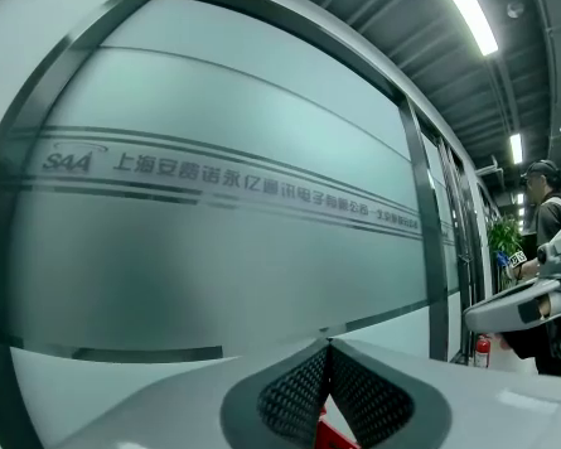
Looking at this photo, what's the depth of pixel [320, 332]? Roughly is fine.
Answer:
It's about 65 cm away.
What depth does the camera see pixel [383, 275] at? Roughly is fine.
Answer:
Roughly 84 cm from the viewpoint.
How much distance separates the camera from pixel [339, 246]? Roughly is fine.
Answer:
77 cm or so.
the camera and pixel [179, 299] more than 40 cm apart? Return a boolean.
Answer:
true
